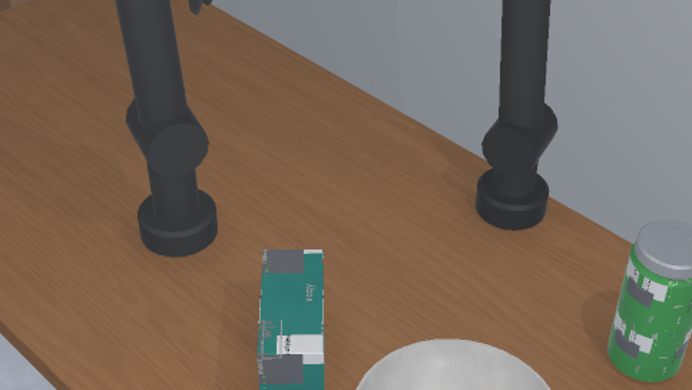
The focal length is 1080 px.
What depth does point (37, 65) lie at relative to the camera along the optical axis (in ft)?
4.55

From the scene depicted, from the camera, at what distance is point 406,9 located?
142.9 centimetres

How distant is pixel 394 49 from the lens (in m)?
1.48

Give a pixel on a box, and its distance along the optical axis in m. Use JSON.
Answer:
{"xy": [291, 329], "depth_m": 0.939}

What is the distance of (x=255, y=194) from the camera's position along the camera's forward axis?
1191 mm

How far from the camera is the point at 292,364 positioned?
92.6 cm

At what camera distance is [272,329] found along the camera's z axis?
0.94 meters

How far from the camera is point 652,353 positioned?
95.8cm

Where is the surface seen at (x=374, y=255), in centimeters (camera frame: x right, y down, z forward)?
(3.0, 6.3, 111.6)

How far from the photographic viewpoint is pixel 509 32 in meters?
1.02

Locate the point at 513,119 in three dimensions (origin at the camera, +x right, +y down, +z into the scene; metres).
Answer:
(0.167, -0.075, 1.073)

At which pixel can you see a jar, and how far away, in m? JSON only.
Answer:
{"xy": [659, 300], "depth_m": 0.917}
